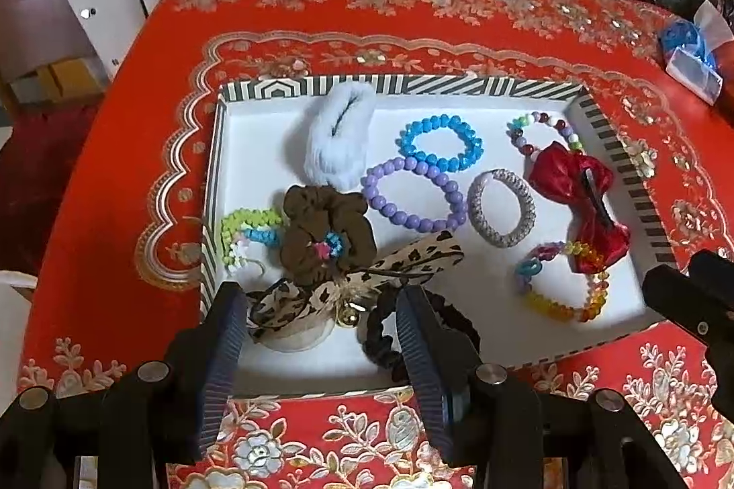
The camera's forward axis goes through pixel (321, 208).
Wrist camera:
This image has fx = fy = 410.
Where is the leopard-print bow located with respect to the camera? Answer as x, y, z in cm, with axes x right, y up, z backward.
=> (-1.5, -6.4, -21.5)
